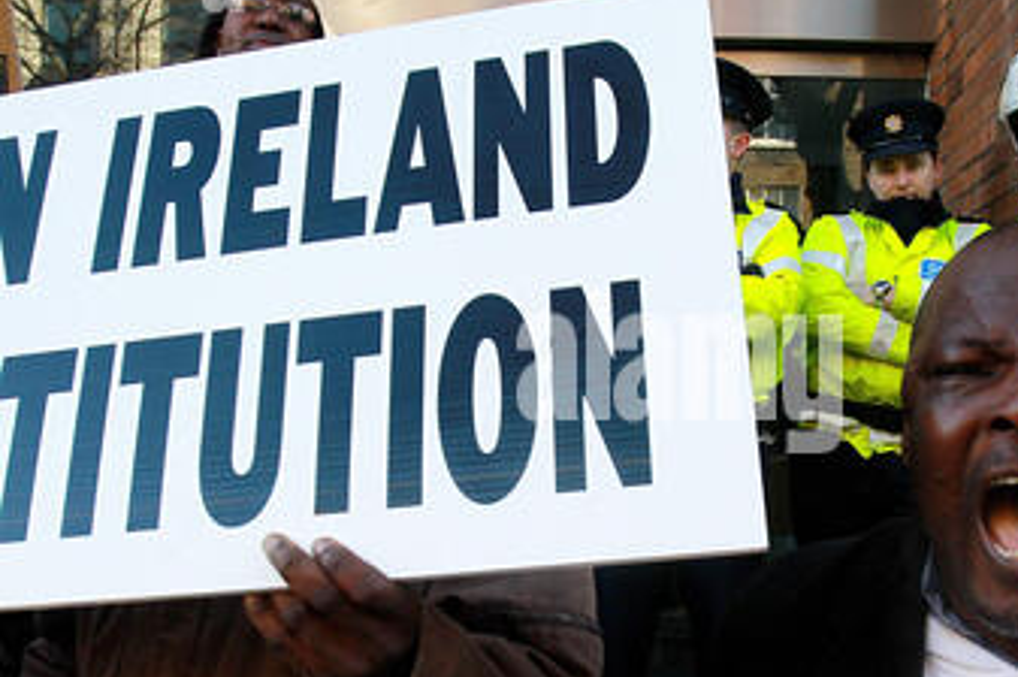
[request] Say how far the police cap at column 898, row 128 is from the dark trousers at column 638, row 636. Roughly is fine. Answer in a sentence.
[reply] The straight-line distance between the police cap at column 898, row 128 and the dark trousers at column 638, row 636 is 138 centimetres.
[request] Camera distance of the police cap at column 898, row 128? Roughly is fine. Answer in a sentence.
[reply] The photo places the police cap at column 898, row 128 at a depth of 405 centimetres.
